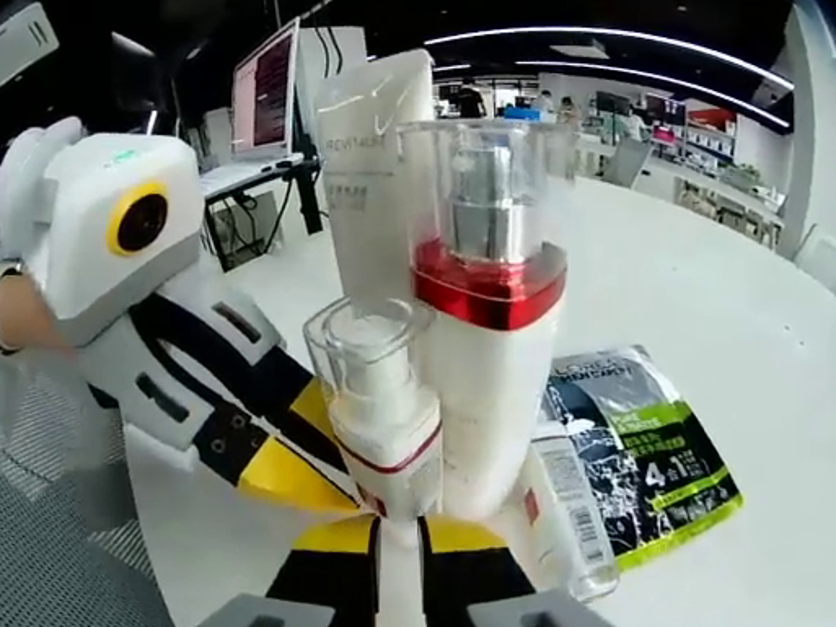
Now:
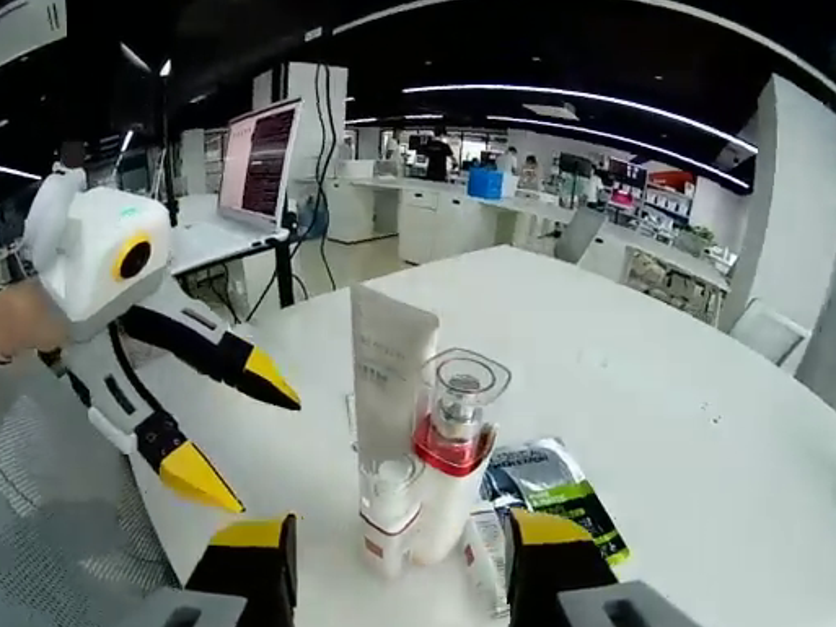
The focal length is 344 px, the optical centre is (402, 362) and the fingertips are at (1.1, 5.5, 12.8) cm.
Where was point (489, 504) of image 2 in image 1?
[559, 426]
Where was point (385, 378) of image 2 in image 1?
[364, 191]
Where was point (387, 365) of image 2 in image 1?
[364, 168]
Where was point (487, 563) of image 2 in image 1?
[560, 520]
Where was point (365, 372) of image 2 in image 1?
[340, 195]
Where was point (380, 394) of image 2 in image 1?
[360, 219]
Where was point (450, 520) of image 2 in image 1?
[502, 427]
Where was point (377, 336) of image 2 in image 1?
[348, 131]
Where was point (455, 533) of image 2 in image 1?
[511, 464]
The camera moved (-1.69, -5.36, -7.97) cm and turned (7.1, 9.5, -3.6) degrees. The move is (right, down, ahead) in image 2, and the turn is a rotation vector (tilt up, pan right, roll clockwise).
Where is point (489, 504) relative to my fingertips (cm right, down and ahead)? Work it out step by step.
Same point in image 1: (559, 426)
Lens distortion: too large to triangulate
Depth by eye: about 25.0 cm
Right of the camera: about 6.9 cm
Down from the camera: about 11.2 cm
Offset = (right, down, depth) - fingertips = (6.9, 11.2, 25.0) - (1.1, 5.5, 12.8) = (5.8, 5.7, 12.2) cm
Would the fingertips close on that exact spot? no
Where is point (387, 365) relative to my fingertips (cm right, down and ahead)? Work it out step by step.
Same point in image 1: (364, 168)
Lens distortion: too large to triangulate
Depth by eye: about 18.1 cm
Right of the camera = (x - centre x) * depth / focal length = (387 - 402) * 18.1 / 344 = -0.8 cm
Down from the camera = (y - centre y) * depth / focal length = (365 - 362) * 18.1 / 344 = 0.2 cm
Offset = (right, down, depth) - fingertips = (-0.8, 0.2, 18.1) - (1.1, 5.5, 12.8) = (-1.9, -5.3, 5.3) cm
Would the fingertips close on that exact spot? no
